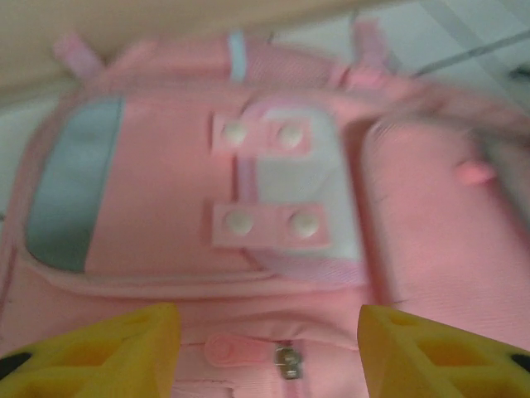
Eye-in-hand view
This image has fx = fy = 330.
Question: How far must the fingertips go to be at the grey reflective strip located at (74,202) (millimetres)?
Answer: 138 millimetres

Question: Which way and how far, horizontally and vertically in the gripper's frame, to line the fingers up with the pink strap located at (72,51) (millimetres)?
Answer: 176 millimetres left, 62 millimetres up

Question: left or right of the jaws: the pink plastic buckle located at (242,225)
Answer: left

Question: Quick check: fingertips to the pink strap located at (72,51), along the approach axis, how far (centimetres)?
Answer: 25.4 centimetres

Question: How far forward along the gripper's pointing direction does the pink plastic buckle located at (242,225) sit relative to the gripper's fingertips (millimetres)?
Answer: 81 millimetres

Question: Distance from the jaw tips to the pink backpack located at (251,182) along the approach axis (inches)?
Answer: 4.0 inches

